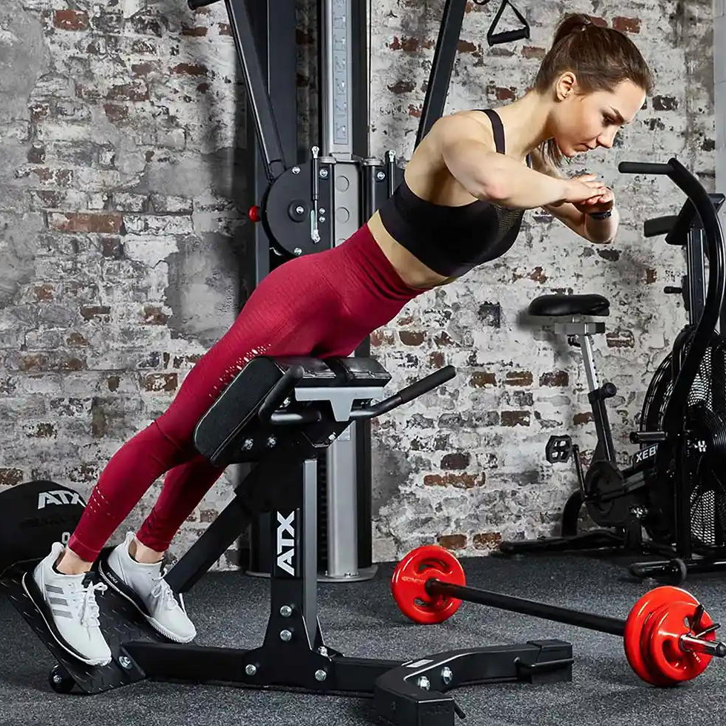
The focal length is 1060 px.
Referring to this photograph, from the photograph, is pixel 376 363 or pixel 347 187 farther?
pixel 347 187

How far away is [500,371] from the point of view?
4541 mm

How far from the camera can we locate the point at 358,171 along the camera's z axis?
3926 mm

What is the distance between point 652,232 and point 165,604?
106 inches

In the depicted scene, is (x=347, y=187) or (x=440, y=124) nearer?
(x=440, y=124)

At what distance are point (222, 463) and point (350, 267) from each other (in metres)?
0.49

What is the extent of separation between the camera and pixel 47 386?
12.9 feet

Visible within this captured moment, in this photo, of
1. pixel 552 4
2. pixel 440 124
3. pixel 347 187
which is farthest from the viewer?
pixel 552 4

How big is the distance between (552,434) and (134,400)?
71.0 inches

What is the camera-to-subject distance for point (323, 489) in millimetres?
3914

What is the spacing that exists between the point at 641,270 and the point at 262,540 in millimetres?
2119

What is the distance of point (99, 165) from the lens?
403 centimetres

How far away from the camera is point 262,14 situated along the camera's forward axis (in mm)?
3993

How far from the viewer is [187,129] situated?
13.6ft

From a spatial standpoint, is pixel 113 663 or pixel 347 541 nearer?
pixel 113 663

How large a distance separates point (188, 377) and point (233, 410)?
10.3 inches

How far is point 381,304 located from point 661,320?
2854mm

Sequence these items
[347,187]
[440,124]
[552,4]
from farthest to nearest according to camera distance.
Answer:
[552,4], [347,187], [440,124]

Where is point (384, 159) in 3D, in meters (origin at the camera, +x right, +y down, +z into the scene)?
(0.08, -0.76, 3.97)

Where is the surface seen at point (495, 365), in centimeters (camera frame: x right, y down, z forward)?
(57, 1, 453)

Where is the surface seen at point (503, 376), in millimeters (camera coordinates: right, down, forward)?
(604, 57, 4545)

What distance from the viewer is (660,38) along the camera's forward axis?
4855mm

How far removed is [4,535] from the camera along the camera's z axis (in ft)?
10.7
